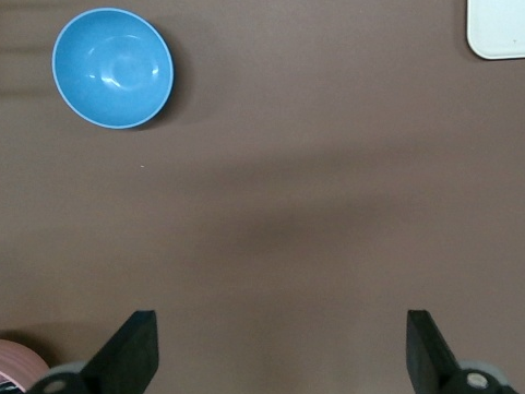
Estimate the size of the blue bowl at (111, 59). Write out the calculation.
True span ~ 13.5 cm
Edges: (72, 108), (153, 27)
Span in the image = sqrt((153 - 72)**2 + (108 - 27)**2) = 115 px
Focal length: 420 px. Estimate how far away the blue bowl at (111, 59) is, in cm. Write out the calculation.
Distance from the camera = focal length * true span / span in the image = 420 * 13.5 / 115 = 49.3 cm
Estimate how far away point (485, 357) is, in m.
0.639
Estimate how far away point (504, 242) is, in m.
0.601
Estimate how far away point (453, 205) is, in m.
0.586
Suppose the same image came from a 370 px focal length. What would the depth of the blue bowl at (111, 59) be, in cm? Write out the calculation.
Distance from the camera = focal length * true span / span in the image = 370 * 13.5 / 115 = 43.4 cm
